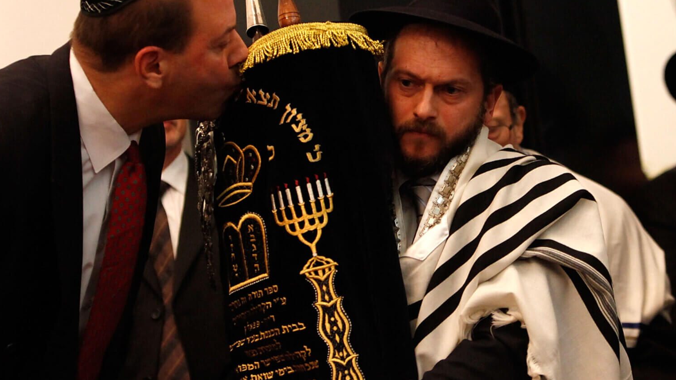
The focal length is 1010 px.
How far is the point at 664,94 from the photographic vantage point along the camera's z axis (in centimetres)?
689

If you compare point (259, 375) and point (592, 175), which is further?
point (592, 175)

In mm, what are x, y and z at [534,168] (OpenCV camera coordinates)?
(523, -57, 2665)

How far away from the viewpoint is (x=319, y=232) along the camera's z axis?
2.39m

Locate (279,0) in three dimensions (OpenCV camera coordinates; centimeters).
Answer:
(-14, -46, 247)

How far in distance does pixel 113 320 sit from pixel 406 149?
34.4 inches

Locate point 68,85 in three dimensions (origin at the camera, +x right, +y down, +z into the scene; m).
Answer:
(-0.63, -0.25, 2.42)

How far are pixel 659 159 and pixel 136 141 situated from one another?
502 centimetres

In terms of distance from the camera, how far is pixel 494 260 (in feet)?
8.07

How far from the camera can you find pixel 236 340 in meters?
2.52

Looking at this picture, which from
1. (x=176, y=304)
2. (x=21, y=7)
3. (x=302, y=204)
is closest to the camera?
(x=302, y=204)

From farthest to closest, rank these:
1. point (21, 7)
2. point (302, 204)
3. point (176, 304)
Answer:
point (21, 7), point (176, 304), point (302, 204)

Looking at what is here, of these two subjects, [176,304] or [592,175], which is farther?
[592,175]

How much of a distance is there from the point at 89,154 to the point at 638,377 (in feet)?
6.78

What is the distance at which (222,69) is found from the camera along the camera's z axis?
2.47 metres

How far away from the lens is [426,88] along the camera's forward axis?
268 cm

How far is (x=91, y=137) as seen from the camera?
2.47 meters

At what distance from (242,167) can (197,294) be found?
1149 millimetres

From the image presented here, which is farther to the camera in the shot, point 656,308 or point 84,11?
point 656,308

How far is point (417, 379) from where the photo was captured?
96.1 inches

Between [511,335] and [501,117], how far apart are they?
155 cm

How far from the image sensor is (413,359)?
2.44m

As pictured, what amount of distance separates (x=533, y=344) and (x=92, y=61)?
4.09ft
